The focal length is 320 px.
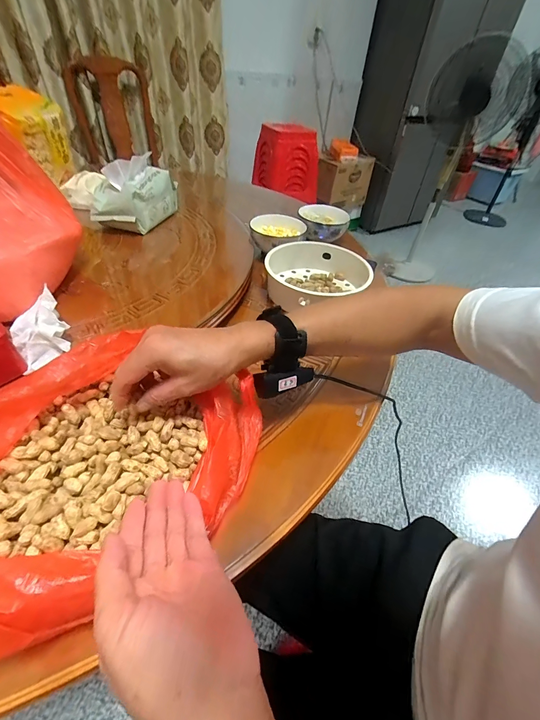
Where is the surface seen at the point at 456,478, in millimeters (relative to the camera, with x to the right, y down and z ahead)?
(731, 467, 1245)

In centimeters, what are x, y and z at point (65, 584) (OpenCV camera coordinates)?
(-15.4, 16.9, 23.8)

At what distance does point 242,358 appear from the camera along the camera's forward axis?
12.73 inches

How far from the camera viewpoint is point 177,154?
2.04 metres

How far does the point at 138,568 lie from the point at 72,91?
2.22 meters

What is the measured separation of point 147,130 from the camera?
1892 mm

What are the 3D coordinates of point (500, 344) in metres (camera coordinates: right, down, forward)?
(0.219, -0.014, 0.301)

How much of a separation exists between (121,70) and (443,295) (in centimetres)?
215.6

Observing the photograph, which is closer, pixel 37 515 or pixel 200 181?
pixel 37 515

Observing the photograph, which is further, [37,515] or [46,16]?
[46,16]

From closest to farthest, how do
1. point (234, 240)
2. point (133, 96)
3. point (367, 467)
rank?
point (234, 240) → point (367, 467) → point (133, 96)

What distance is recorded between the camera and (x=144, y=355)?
0.30 meters

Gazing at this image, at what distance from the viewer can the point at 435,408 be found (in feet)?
4.92

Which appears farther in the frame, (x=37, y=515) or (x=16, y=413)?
(x=16, y=413)

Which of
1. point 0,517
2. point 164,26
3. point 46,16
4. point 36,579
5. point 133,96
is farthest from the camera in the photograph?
point 133,96

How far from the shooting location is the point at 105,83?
5.406 feet

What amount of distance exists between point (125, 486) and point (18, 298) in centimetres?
34.5

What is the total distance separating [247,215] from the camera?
105.3 cm

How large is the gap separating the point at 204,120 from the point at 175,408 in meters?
2.27

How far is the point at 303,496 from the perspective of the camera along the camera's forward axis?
1.720 feet

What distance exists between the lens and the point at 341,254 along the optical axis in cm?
69.1

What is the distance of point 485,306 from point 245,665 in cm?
35.6

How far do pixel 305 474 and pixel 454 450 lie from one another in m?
1.10
